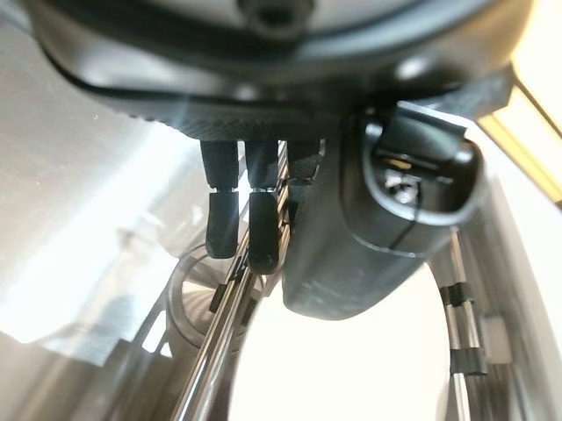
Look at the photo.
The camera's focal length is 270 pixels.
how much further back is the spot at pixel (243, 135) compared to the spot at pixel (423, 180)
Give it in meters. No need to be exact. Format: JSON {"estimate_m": 0.02}
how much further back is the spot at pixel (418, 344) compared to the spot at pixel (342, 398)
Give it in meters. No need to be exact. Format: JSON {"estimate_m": 0.03}
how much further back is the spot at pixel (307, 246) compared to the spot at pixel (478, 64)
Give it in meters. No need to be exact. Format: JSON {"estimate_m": 0.02}
